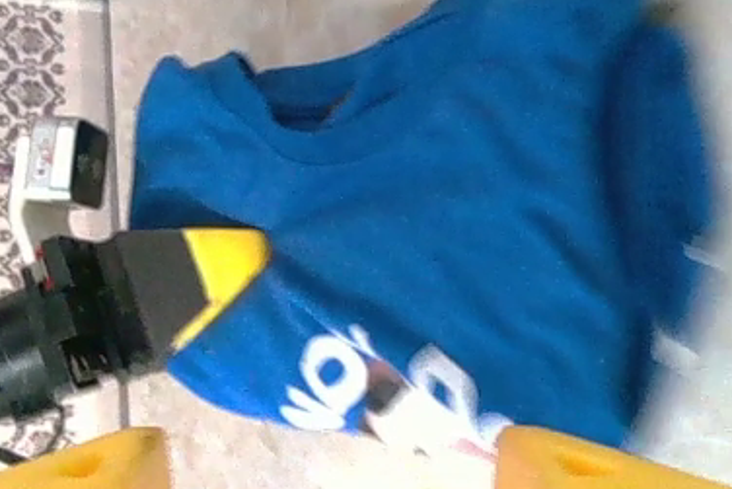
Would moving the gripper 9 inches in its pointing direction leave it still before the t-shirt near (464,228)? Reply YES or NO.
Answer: NO
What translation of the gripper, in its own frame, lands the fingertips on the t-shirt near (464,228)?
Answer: Right: 1.7 inches; down: 1.9 inches; forward: 5.6 inches
